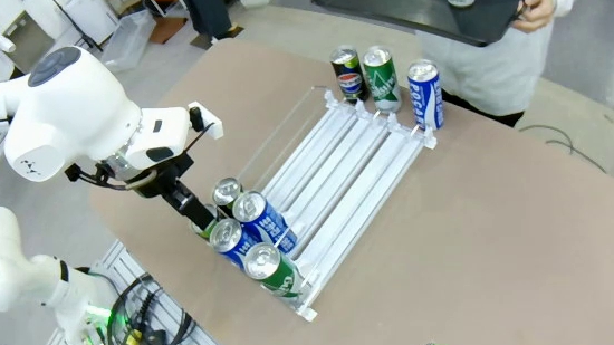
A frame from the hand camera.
Question: How much jaw opening does the green can at (379,63) require in millimetres? Answer in JSON.
Answer: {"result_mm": 50}

Question: How far is it from the Chilsung can at (423,74) over to the green can at (379,63) in millimetres? Answer in JSON.
Answer: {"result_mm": 83}

Question: Can you tell how far the rack at (328,176) is from the camera in millimetres? Answer in JSON.
Answer: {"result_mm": 723}

